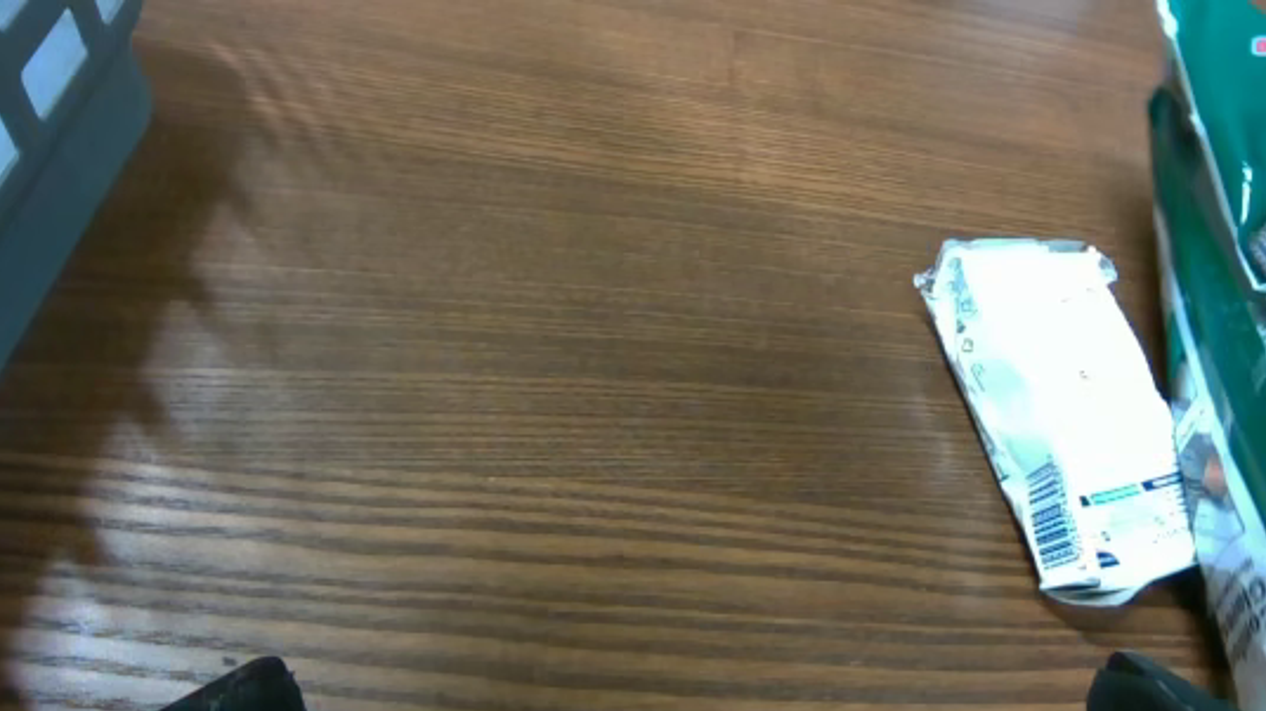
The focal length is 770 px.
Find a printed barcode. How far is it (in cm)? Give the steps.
Position in the image: (1054, 530)
Edges: (1038, 468), (1060, 565)
Size in the image = sqrt((1060 - 1038)^2 + (565 - 468)^2) = 99 px
Actual size: about 2.9 cm
Depth = focal length * actual size / size in the image = 770 * 2.9 / 99 = 22.6 cm
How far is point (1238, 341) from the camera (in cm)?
22.2
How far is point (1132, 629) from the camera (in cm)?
23.1
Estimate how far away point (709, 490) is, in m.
0.222
